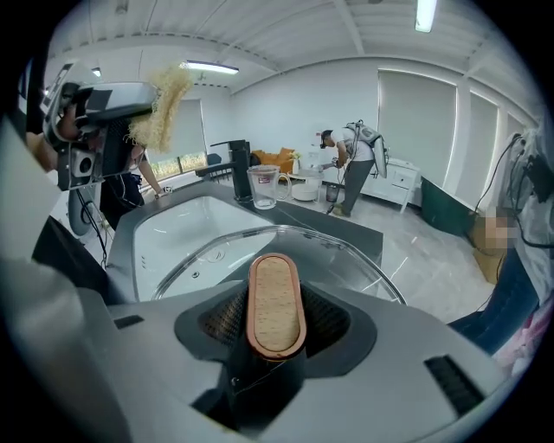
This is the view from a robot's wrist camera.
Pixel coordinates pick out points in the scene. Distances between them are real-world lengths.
1. Say how far pixel (303, 195) is from pixel (278, 103).
8.1 feet
2. Along the viewing direction, how far away is pixel (278, 103)?
8.4 feet
3. Depth reading at pixel (359, 150)?
3.8 feet
4. Is pixel (301, 217) nearer than 0.49 feet to the camera or not?
nope
5. What's the distance to pixel (303, 195) from the camera position?
6.8 feet
6. how about pixel (264, 143), is it farther than 7 feet from the camera
yep
7. Please tell me the depth of pixel (291, 149) as seen from the camera.
9.6 feet
8. Checking: how far is pixel (212, 125) from my camera right now?
10.6 feet
